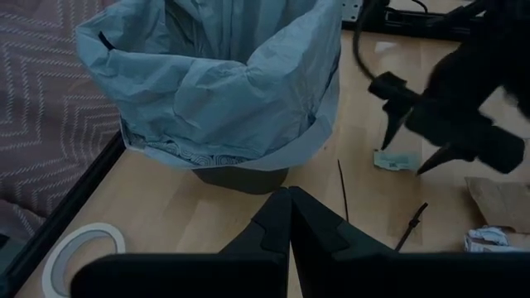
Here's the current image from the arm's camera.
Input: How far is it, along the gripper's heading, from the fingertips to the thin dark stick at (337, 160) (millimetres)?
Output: 291
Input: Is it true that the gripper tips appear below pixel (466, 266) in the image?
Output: no
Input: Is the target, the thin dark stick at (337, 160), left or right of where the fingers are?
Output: right
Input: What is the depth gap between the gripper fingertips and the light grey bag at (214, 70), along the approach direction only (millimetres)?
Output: 113
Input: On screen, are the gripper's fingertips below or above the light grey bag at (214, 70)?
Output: below
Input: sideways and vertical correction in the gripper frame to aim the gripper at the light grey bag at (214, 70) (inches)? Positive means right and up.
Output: (-2.0, 1.7)
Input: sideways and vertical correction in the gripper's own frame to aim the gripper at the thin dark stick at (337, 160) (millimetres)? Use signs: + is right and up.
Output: (98, -100)
